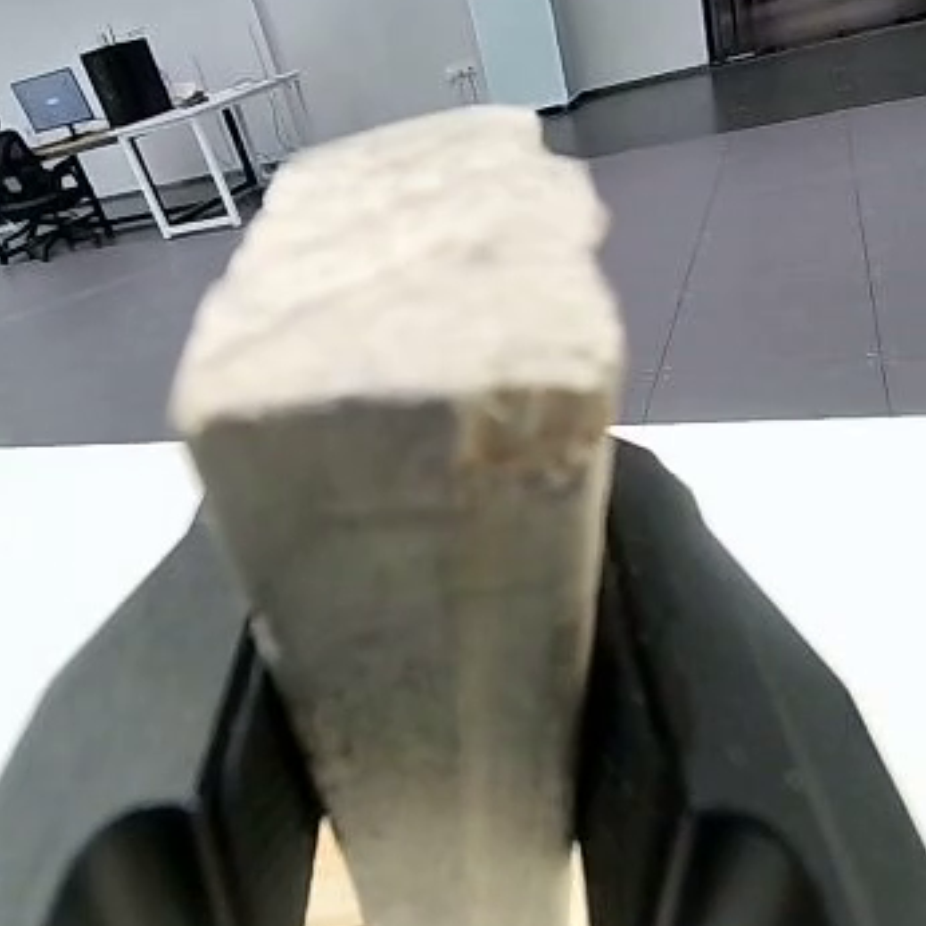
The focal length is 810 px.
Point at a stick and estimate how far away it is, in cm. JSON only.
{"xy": [349, 311], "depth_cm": 5.7}
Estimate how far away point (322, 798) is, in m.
0.069
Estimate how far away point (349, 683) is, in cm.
6.1
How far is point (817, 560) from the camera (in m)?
0.314
